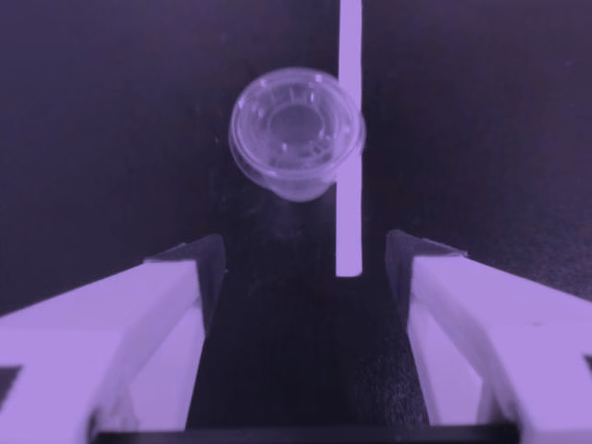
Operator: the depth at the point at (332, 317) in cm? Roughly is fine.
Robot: 20cm, roughly.
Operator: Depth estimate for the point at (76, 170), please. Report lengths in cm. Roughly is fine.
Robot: Maybe 22cm.
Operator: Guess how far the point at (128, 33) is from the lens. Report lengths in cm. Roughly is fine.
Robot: 25cm or so.
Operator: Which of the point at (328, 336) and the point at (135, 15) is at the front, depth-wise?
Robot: The point at (328, 336) is the nearer one.
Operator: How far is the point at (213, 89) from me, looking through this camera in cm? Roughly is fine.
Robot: The depth is 24cm.
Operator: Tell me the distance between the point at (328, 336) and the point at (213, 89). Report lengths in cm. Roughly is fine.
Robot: About 11cm apart.
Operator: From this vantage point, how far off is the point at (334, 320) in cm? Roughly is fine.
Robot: Depth: 20cm.
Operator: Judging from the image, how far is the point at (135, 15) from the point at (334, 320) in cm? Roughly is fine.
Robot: ~16cm
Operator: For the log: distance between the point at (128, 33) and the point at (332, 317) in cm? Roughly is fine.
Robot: Around 15cm.
